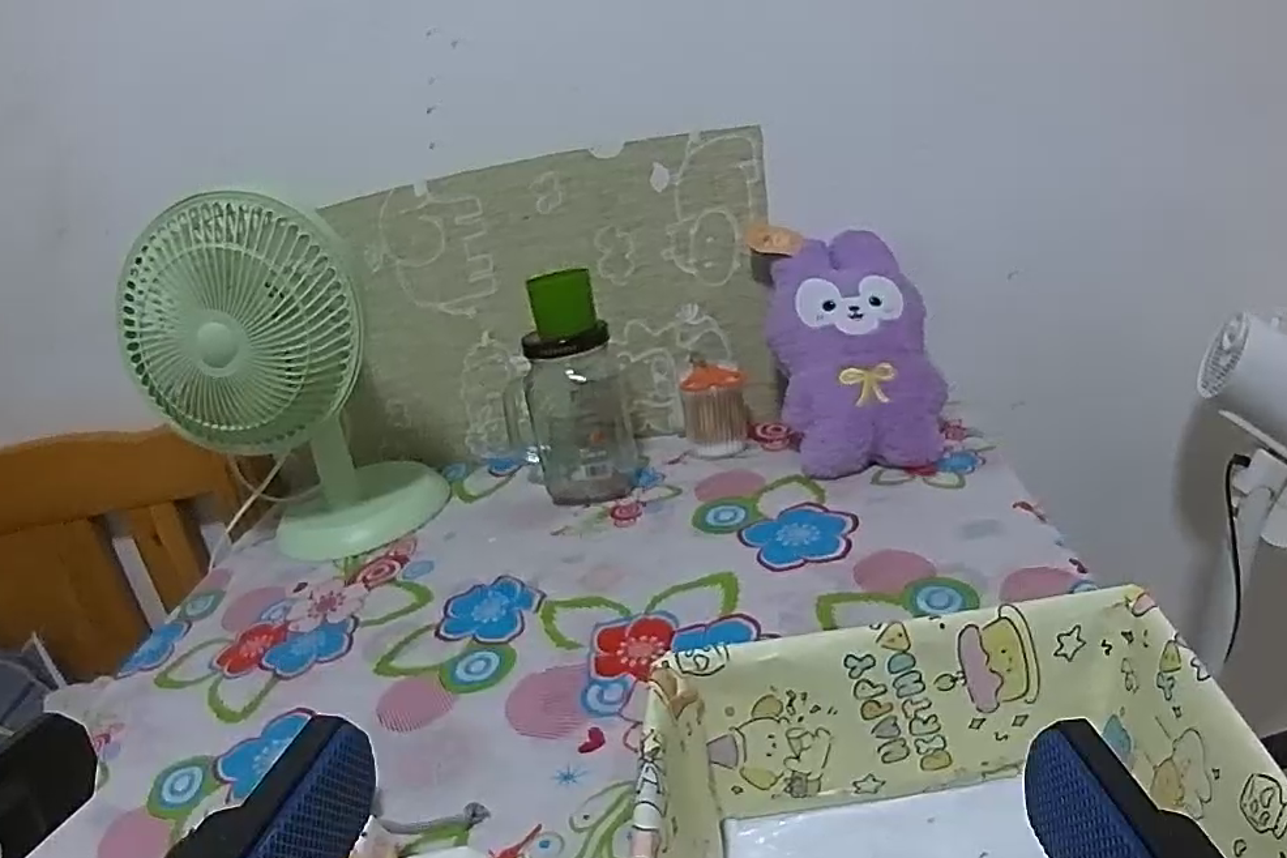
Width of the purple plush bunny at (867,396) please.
11.9 cm.
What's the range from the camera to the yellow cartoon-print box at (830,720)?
29.6 cm.
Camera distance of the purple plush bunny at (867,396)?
62.2 cm.
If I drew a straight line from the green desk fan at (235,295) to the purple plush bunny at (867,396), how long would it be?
48.8 cm.
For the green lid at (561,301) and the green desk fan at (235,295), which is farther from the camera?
The green lid.
